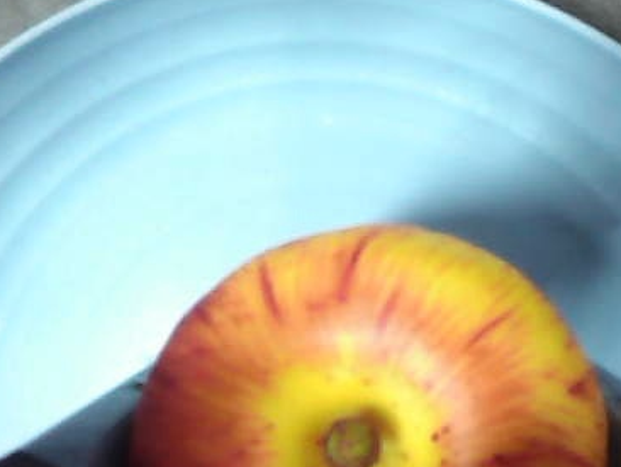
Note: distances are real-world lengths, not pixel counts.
- the spot at pixel 445,306 ↔ the spot at pixel 557,279 distance: 0.067 m.
- the spot at pixel 116,124 range from camera: 0.160 m.
- sensor-to-spot at pixel 46,357 distance: 0.167 m.
- the spot at pixel 620,175 observed depth: 0.141 m.
- camera depth of the spot at pixel 419,94: 0.153 m.
- the spot at pixel 116,124 distance from the spot at pixel 620,175: 0.100 m.
